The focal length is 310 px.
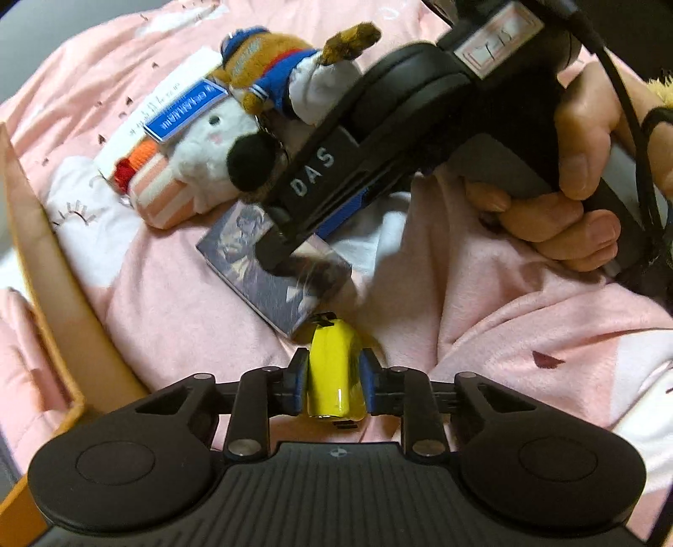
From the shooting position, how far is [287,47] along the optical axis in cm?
17.2

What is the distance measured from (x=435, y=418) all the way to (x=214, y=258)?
0.171 m

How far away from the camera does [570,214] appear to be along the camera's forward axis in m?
0.099

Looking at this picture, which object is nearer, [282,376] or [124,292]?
[282,376]

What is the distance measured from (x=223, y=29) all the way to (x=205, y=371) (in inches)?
22.23

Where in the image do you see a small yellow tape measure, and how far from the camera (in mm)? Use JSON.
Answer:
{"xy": [334, 366], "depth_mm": 132}

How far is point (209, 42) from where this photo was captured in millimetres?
361

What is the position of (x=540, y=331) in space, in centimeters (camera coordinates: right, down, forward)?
(8.8, 2.1, 11.4)

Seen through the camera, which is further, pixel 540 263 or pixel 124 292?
pixel 124 292

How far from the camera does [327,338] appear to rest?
14.0 centimetres

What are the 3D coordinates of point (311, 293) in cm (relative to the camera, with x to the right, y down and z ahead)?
(-1.4, 0.6, 17.6)

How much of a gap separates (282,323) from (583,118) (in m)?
0.171

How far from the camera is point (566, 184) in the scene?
86 mm

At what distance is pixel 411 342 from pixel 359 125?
0.392 ft

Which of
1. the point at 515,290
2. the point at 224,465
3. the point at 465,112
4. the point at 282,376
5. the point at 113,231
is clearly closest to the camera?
the point at 224,465

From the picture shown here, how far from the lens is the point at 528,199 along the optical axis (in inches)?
4.36

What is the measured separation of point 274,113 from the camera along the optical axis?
0.649 feet

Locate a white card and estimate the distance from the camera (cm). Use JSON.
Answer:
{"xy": [155, 105], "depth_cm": 23.1}

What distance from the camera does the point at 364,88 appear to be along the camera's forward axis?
0.080 m
